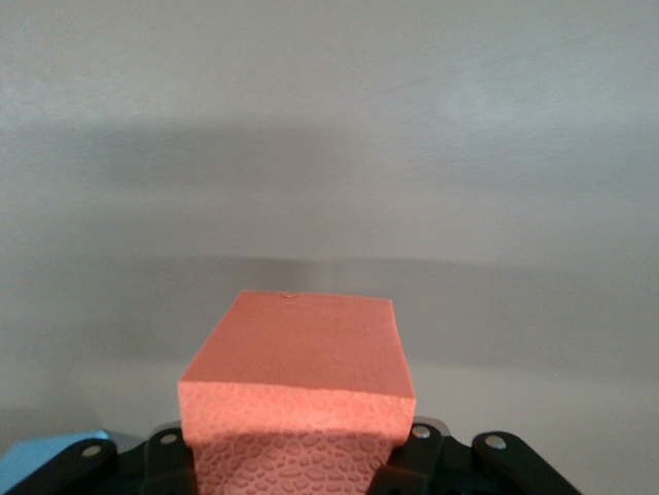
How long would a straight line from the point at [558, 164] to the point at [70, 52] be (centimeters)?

around 25.1 cm

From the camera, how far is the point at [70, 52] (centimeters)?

around 19.3 cm

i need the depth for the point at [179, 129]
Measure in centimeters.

around 20.3 cm

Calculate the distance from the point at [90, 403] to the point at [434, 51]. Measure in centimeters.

around 28.2 cm

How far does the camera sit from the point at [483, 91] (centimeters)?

around 19.6 cm

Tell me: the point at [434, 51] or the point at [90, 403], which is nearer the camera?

the point at [434, 51]

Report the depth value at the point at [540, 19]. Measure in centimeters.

around 18.6 cm

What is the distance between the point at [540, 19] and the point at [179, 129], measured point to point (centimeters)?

around 18.3 cm

